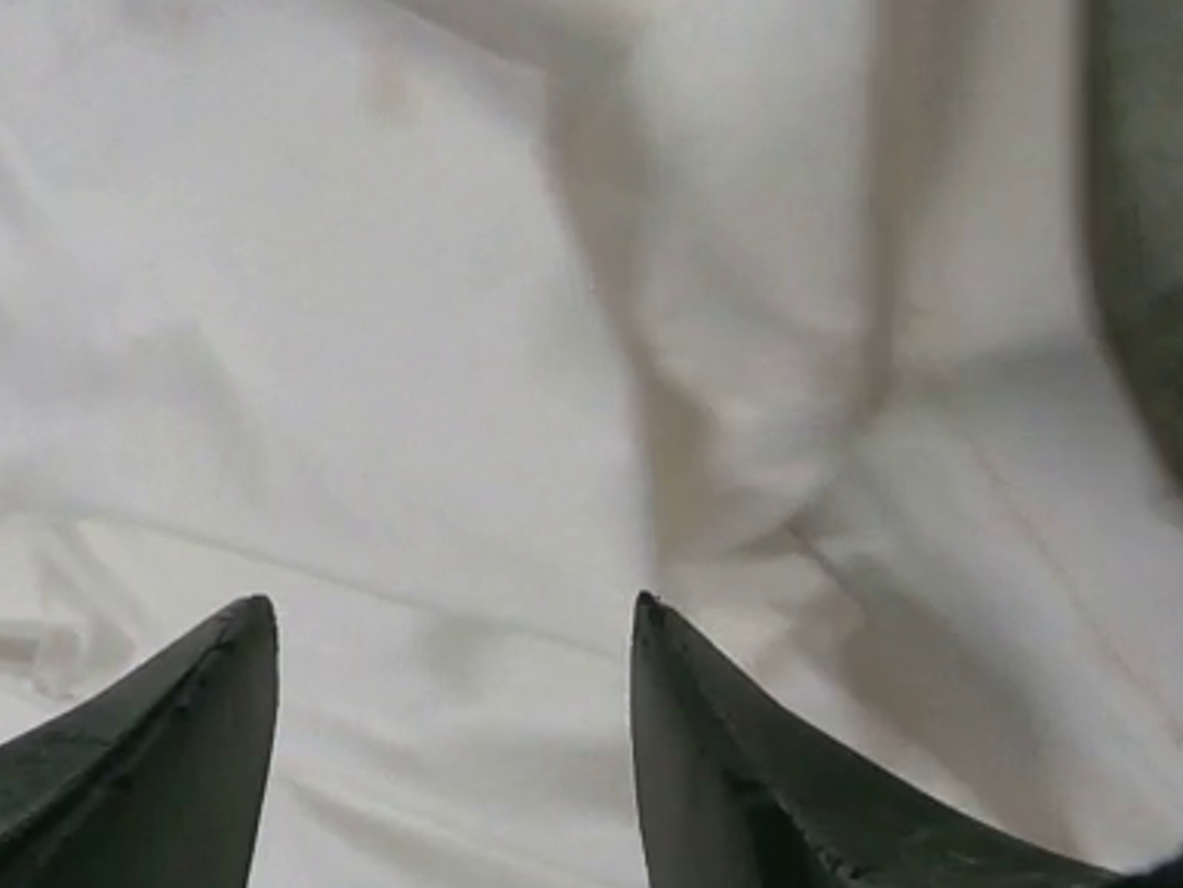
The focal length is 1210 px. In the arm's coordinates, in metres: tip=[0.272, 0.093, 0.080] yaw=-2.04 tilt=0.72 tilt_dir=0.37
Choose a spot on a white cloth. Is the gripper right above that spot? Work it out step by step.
White cloth: pixel (517, 207)
Going straight down, the gripper lands at: (695, 446)
Gap right in the image: about -0.035 m
Gap up in the image: about 0.036 m
Image right, in the arm's axes = (cos(yaw), sin(yaw)) = (cos(-2.04), sin(-2.04)) = (-0.452, -0.892)
Image up, in the arm's axes = (-sin(yaw), cos(yaw)) = (0.892, -0.452)
Move = gap right * image right + gap up * image up = -0.035 * (-0.452, -0.892) + 0.036 * (0.892, -0.452) = (0.048, 0.015) m
Target = tip + move = (0.272, 0.093) + (0.048, 0.015) = (0.320, 0.108) m
Distance to move = sqrt(0.048^2 + 0.015^2) = 0.050 m
Lined up (within 0.02 m)? 0.050 >= 0.02, so no
